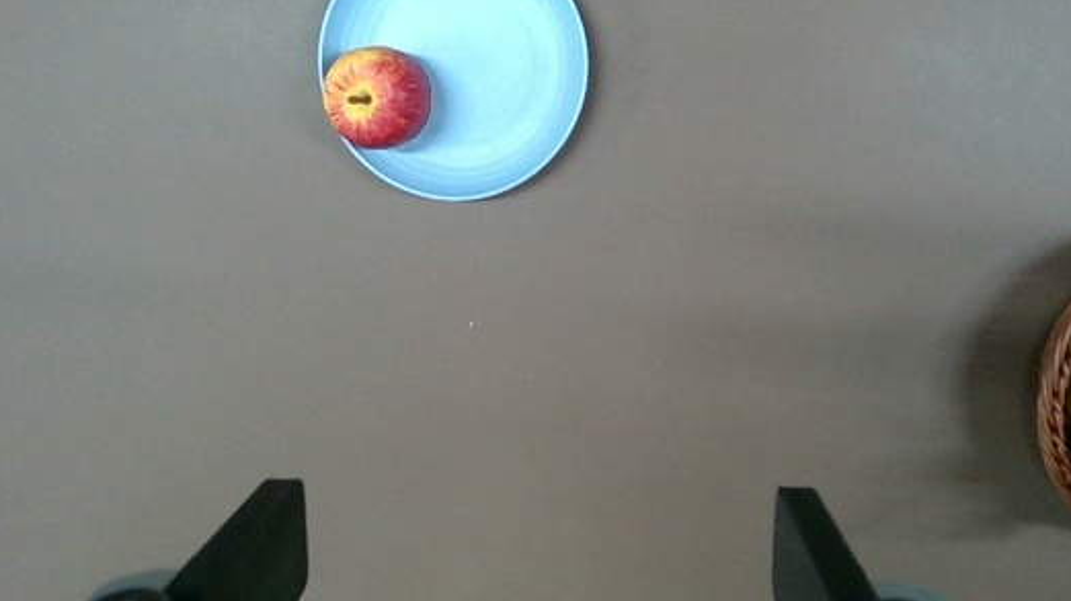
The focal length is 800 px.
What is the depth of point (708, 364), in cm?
62.9
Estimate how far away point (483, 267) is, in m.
0.624
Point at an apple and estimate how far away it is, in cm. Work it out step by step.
Position in the image: (376, 99)
Opposite edges: (325, 98), (431, 98)
Apparent size = 431 − 325 = 106 px
Actual size ≈ 7.4 cm
Depth = focal length × actual size ÷ apparent size = 800 × 7.4 ÷ 106 = 55.8 cm
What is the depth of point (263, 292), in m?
0.634
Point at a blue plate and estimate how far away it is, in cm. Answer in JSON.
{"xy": [499, 39], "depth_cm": 59.1}
